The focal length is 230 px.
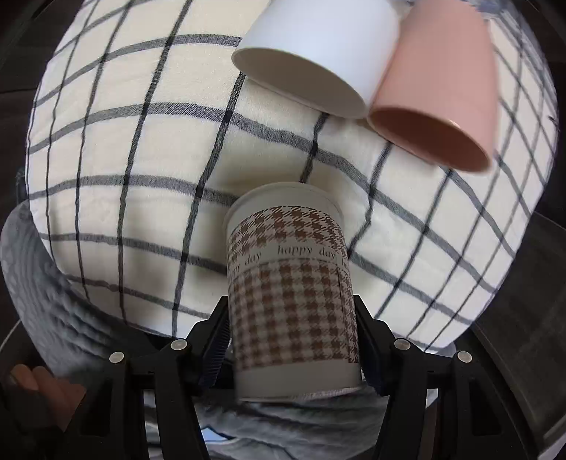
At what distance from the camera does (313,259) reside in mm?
88

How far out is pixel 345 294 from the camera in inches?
3.44

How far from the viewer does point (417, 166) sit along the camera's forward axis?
13.6cm

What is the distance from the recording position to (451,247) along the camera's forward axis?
0.525ft

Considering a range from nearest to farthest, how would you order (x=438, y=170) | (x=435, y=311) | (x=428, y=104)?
(x=428, y=104)
(x=438, y=170)
(x=435, y=311)

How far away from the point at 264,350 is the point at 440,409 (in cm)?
7.0

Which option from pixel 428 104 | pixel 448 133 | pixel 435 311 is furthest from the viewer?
pixel 435 311

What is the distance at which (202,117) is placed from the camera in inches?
4.88

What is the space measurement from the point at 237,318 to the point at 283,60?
0.101 m

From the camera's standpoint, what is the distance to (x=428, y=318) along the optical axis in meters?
0.192

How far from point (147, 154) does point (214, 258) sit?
91 mm

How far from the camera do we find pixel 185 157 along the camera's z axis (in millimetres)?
133

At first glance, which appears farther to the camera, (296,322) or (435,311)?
(435,311)

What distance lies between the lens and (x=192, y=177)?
0.138m

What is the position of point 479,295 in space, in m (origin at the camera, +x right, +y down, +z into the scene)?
(0.233, 0.074, 0.185)

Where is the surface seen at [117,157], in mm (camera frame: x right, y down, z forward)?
(-122, -55, 128)

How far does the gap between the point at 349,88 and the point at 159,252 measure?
0.538 ft

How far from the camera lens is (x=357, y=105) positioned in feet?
0.273

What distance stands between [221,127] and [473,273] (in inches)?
10.43

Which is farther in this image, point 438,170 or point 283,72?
point 438,170

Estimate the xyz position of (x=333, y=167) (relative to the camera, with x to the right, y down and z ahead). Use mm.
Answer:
(32, -40, 137)

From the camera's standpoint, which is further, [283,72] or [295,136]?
[295,136]
